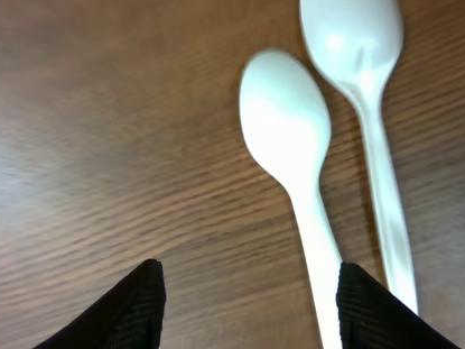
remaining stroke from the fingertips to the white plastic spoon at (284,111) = 6.4 centimeters
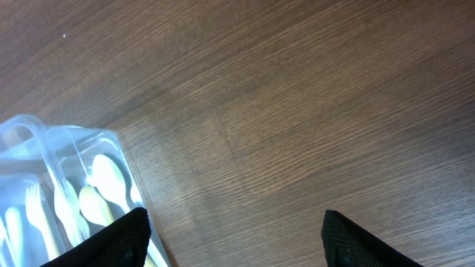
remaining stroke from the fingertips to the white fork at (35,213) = 16.8 centimeters
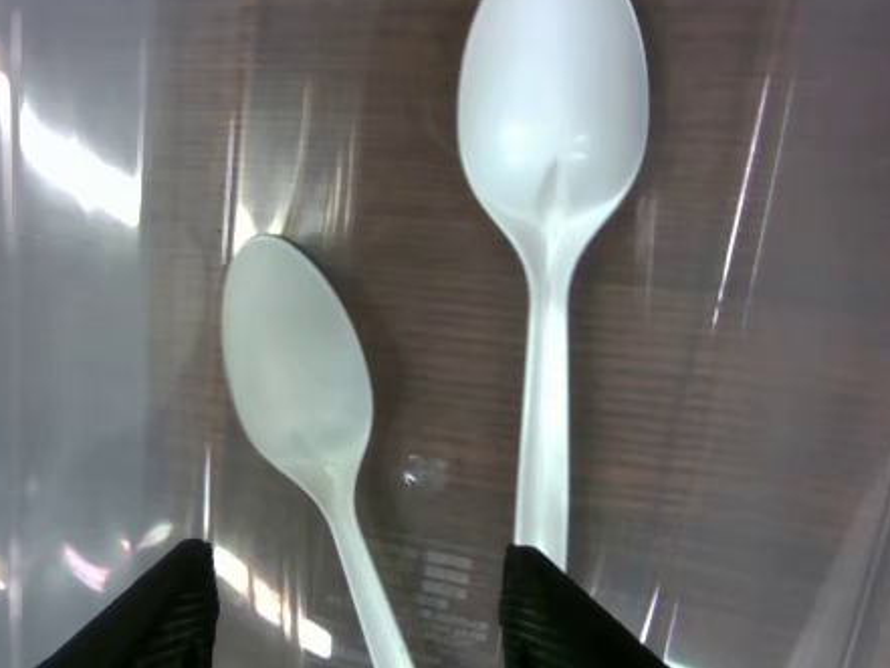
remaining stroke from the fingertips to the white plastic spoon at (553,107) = 7.1 centimeters
